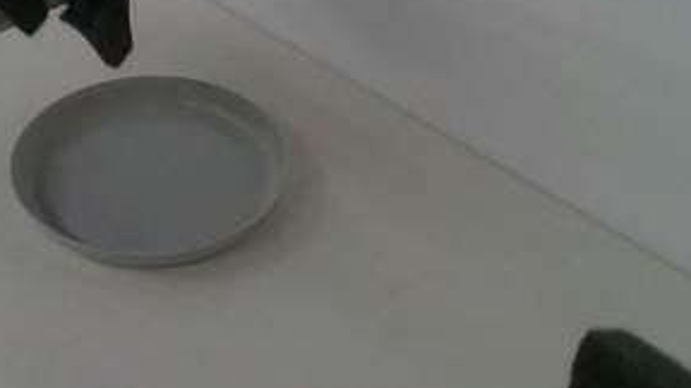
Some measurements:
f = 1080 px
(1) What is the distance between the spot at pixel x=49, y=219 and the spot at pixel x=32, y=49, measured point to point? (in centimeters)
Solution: 20.3 cm
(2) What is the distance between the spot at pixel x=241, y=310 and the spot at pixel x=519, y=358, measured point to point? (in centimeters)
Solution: 15.8 cm
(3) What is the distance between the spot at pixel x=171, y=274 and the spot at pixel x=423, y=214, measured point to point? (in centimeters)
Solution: 17.4 cm
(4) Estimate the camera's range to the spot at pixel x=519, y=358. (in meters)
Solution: 0.643 m
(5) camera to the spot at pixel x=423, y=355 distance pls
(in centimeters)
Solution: 63.3 cm
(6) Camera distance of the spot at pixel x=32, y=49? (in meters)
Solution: 0.816 m
